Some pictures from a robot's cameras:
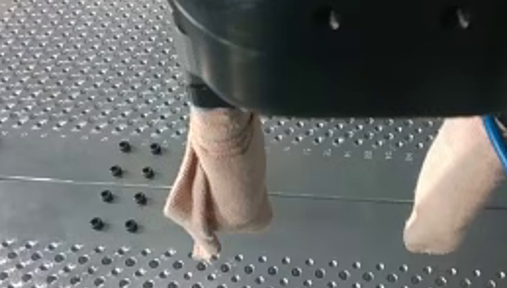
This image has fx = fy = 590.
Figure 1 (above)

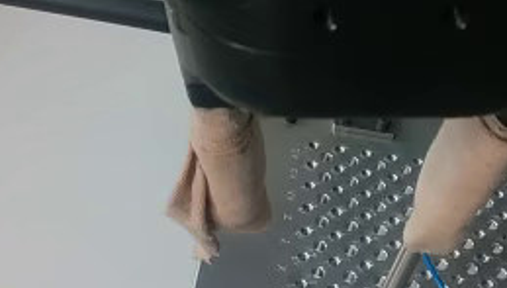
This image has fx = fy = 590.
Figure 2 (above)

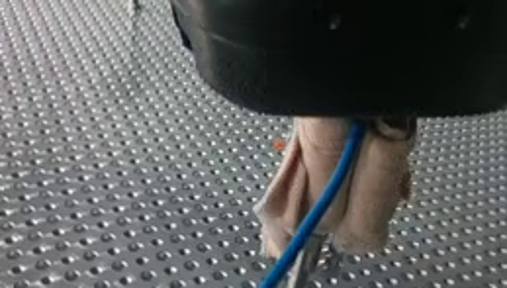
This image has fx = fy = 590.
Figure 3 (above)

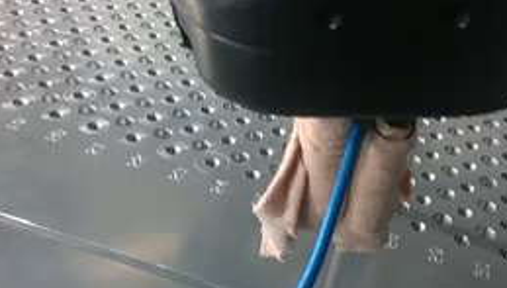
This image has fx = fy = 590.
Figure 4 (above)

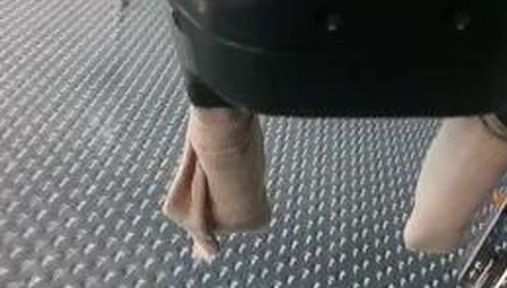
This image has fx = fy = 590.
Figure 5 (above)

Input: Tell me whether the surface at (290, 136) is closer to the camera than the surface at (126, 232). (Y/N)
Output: N
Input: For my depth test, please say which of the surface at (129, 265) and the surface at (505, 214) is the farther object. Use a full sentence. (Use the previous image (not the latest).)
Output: Between the surface at (129, 265) and the surface at (505, 214), the object deeper in the scene is the surface at (505, 214).
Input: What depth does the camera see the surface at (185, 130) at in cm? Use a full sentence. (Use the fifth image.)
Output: The distance from the camera to the surface at (185, 130) is 57.1 centimetres.
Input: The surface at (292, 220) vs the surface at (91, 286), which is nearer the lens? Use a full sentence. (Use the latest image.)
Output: Weighing the surface at (292, 220) against the surface at (91, 286) for camera distance, the nearer is the surface at (91, 286).
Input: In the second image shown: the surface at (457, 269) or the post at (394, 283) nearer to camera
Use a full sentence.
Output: Of the surface at (457, 269) and the post at (394, 283), nearest the camera position is the post at (394, 283).
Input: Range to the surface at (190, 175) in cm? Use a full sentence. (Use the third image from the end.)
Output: The camera depth at the surface at (190, 175) is 48.8 centimetres.
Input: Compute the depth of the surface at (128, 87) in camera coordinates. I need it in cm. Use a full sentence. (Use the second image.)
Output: Measured from the camera, the surface at (128, 87) is 155.9 centimetres away.
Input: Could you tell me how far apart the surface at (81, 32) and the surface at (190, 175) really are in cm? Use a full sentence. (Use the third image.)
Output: The actual distance between the surface at (81, 32) and the surface at (190, 175) is close to 29.2 centimetres.
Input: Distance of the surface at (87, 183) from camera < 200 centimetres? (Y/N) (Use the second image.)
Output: Y
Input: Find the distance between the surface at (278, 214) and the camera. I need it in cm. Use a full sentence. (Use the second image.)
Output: The estimated depth of the surface at (278, 214) from the camera is 39.5 centimetres.
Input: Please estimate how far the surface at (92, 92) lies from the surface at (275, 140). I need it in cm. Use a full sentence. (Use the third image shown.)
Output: distance from the surface at (92, 92) to the surface at (275, 140) is roughly 17.7 centimetres
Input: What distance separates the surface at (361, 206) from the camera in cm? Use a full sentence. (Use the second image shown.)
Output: The camera depth at the surface at (361, 206) is 40.4 centimetres.
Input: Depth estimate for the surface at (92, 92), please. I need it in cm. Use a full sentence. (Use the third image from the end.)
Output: From the lens, the surface at (92, 92) is about 58.1 centimetres away.
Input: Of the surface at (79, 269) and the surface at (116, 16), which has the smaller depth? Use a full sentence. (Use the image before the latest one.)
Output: When the surface at (79, 269) and the surface at (116, 16) are compared by distance to the camera, the closer is the surface at (79, 269).
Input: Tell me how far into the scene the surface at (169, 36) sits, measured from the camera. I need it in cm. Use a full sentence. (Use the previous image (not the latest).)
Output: The surface at (169, 36) appears at a camera distance of 38.2 centimetres.
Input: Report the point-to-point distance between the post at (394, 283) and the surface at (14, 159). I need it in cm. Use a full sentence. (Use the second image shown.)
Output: The segment joining the post at (394, 283) and the surface at (14, 159) has a length of 121.4 centimetres.
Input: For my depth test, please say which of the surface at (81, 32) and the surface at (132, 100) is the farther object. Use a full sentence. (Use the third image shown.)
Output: Between the surface at (132, 100) and the surface at (81, 32), the one that lies farther from the camera is the surface at (81, 32).
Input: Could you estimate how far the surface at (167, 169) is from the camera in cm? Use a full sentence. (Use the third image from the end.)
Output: From the lens, the surface at (167, 169) is about 49.0 centimetres away.
